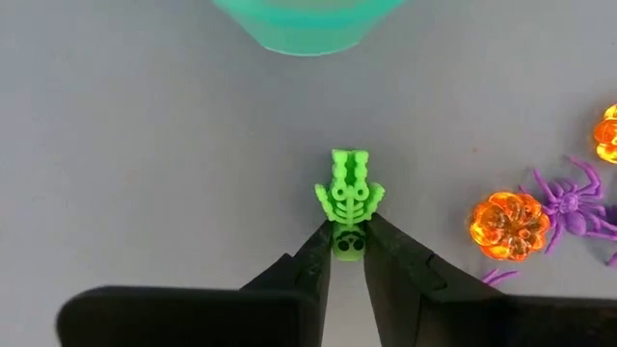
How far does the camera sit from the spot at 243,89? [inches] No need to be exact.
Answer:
4 inches
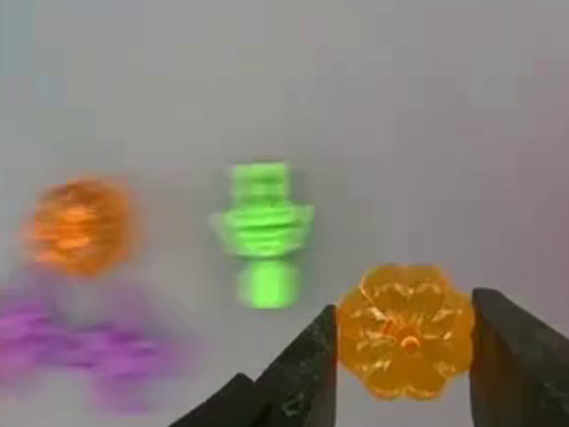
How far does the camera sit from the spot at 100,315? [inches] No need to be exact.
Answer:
6 inches
